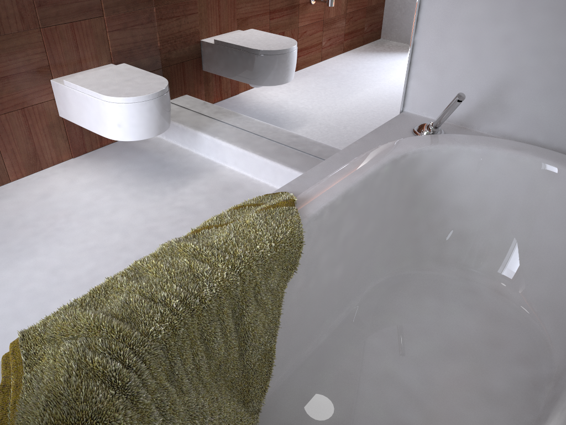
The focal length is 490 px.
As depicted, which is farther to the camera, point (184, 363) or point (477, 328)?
point (477, 328)

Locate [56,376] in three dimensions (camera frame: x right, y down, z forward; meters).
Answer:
(-0.37, 0.27, 0.80)

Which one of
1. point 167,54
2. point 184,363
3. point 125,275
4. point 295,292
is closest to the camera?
point 184,363

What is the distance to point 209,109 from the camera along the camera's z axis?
260 cm

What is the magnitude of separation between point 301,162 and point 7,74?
51.9 inches

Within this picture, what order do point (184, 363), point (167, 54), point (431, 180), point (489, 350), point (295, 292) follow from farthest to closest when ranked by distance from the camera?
point (167, 54) → point (431, 180) → point (489, 350) → point (295, 292) → point (184, 363)

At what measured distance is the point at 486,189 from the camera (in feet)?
5.29

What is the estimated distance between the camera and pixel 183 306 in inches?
36.7

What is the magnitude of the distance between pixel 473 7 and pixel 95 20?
66.3 inches

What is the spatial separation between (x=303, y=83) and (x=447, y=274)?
1.01 m

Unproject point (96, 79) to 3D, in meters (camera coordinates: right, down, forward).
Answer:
(-0.83, -0.59, 2.17)

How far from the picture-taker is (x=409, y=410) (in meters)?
1.24

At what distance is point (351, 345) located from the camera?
4.64 feet

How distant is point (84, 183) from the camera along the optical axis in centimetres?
228

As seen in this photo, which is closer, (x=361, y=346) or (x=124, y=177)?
(x=361, y=346)

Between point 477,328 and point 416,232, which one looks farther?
point 416,232

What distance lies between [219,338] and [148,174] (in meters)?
1.53

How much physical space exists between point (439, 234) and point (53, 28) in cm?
185

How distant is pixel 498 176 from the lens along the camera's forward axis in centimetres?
159

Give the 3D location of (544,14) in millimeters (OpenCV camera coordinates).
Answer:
(780, -590, 1464)

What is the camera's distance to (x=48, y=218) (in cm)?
204

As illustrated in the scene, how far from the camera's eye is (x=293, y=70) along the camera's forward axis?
213 cm

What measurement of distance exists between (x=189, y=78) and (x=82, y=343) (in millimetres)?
1979
